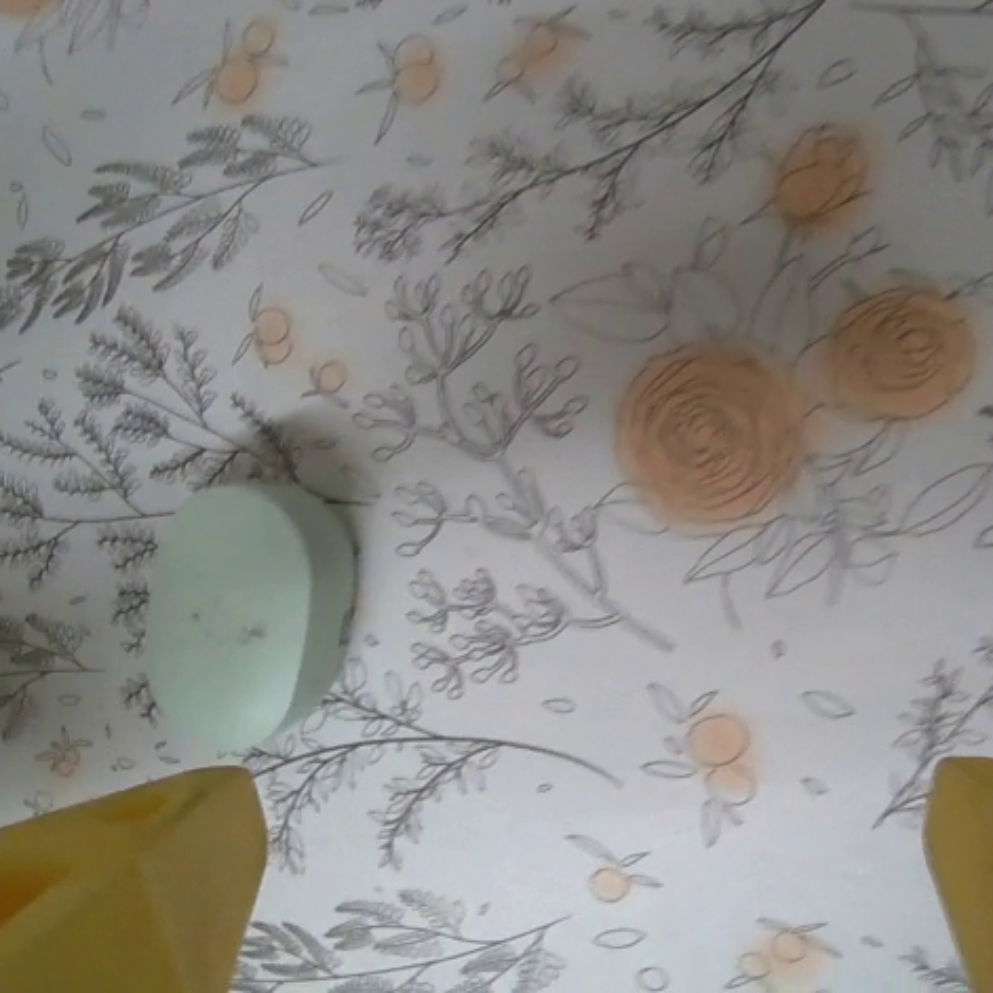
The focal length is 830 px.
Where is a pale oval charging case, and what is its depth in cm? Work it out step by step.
Location: (254, 561)
Edges: (235, 749), (264, 485)
Span in the image = √((264 - 235)² + (749 - 485)²) = 266 px
True span ≈ 5.8 cm
Distance = focal length × true span / span in the image = 830 × 5.8 / 266 = 18.1 cm
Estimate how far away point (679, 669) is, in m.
0.177
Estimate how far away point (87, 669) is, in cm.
21.8
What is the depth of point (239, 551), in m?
0.173
